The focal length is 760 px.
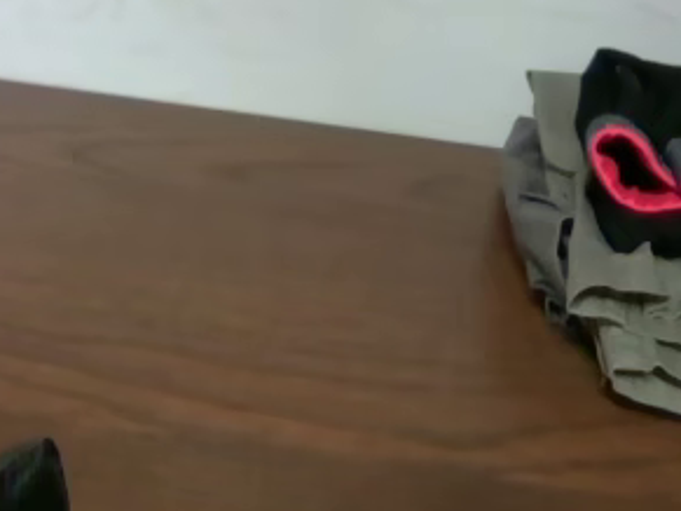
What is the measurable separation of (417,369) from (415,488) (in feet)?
0.245

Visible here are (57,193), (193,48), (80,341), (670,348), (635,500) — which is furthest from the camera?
(193,48)

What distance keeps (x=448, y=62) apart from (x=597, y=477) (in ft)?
1.181

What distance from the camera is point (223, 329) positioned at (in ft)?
1.298

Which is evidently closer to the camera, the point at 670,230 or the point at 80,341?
the point at 670,230

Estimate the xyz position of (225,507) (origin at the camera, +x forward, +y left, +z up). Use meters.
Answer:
(0.305, 0.043, -0.097)

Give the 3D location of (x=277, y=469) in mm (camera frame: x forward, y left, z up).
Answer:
(321, 24, -88)

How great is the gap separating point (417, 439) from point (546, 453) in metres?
0.058

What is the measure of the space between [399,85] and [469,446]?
34.5cm

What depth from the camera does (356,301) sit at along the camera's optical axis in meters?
0.423

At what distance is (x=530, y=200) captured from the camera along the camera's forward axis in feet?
1.357

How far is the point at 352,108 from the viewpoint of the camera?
619 millimetres

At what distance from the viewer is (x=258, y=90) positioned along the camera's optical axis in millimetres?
625

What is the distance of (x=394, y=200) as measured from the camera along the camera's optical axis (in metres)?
0.525

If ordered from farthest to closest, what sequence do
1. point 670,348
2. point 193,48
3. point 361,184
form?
point 193,48 > point 361,184 > point 670,348

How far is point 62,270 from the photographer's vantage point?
16.99 inches

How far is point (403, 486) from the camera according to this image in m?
0.316

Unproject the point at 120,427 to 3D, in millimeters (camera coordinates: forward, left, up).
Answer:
(337, 91, -72)

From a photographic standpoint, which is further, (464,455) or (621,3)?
(621,3)

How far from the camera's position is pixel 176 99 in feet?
2.105

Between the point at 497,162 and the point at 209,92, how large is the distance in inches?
9.50

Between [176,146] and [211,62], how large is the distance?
89 mm
